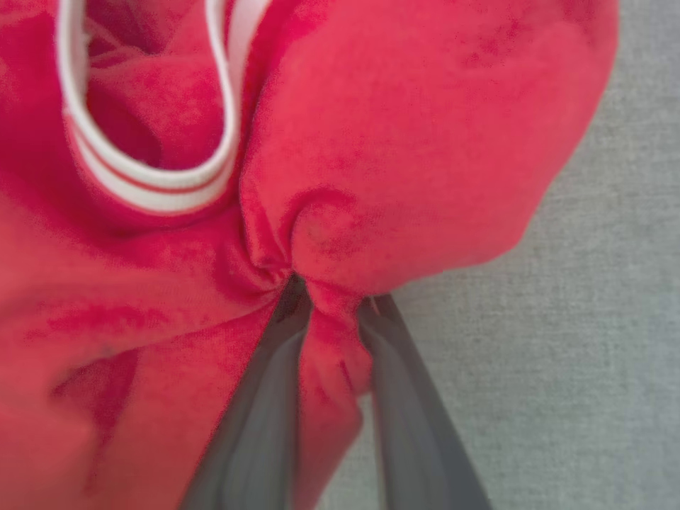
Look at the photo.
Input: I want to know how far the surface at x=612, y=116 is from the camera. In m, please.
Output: 0.098 m
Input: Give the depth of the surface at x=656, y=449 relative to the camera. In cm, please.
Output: 9.4 cm
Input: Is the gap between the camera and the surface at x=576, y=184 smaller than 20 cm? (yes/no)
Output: yes
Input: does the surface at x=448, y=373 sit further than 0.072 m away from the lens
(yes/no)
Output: yes
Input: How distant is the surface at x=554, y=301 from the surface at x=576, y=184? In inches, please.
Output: 1.4 in
